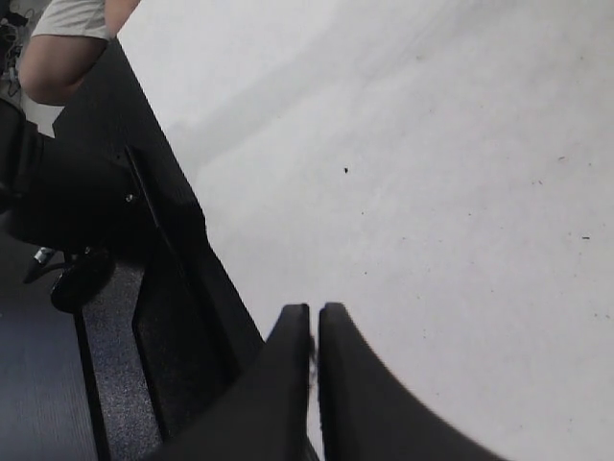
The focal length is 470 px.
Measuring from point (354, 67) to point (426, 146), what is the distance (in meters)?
0.095

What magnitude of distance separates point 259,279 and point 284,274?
2.3 cm

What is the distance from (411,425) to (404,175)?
9.10 inches

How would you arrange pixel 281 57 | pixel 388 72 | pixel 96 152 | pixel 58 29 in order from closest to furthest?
pixel 388 72 → pixel 281 57 → pixel 96 152 → pixel 58 29

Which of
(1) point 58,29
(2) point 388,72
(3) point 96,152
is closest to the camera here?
(2) point 388,72

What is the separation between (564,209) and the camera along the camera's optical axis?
23.0cm

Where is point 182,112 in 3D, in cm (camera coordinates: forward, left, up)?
(46.9, 12.8, 9.7)

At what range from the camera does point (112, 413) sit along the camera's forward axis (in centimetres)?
38.8

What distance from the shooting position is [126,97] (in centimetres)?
55.3

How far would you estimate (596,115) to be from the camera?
0.769 feet

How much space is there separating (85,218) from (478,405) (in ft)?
1.191

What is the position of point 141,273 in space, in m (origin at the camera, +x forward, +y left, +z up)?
(0.418, 0.151, -0.055)

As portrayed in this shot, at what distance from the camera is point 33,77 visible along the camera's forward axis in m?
1.282

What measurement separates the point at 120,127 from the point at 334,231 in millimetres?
344

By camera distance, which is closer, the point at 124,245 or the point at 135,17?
the point at 124,245

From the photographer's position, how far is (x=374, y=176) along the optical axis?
0.304 metres

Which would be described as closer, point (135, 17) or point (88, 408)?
point (88, 408)

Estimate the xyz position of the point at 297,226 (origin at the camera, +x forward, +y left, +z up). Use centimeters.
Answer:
(33.2, 1.0, -1.1)

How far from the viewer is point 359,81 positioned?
33.7 cm

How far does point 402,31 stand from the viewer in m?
0.327

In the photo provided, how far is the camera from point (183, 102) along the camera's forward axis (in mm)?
473

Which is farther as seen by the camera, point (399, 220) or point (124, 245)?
point (124, 245)

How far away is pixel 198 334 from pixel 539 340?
0.770ft
